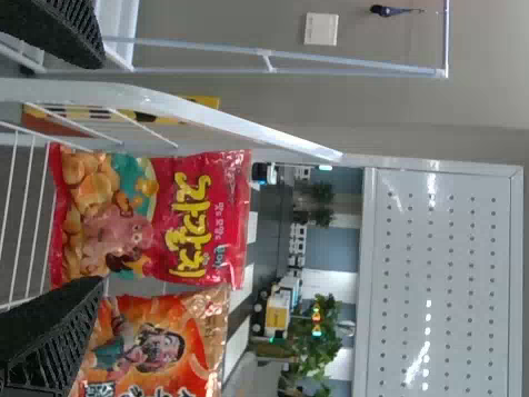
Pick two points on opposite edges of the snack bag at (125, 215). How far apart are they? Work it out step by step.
True size ≈ 21.9 cm
Endpoints: (55, 215), (247, 217)
Apparent size = √((247 - 55)² + (217 - 215)²) = 192 px
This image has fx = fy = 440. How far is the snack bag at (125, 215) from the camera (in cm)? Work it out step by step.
Distance = focal length × true size / apparent size = 440 × 21.9 / 192 = 50.2 cm
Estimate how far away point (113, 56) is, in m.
1.453
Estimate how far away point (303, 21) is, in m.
1.647
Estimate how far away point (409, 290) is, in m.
0.525
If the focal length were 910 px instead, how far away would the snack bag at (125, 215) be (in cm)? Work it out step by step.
Distance = focal length × true size / apparent size = 910 × 21.9 / 192 = 103.8 cm
